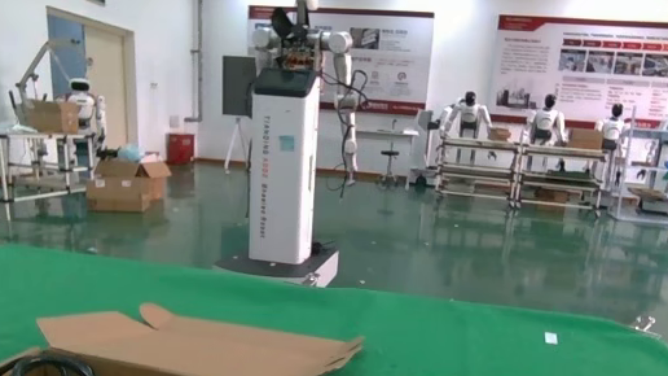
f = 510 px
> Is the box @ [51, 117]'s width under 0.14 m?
No
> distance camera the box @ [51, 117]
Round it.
4.5 m
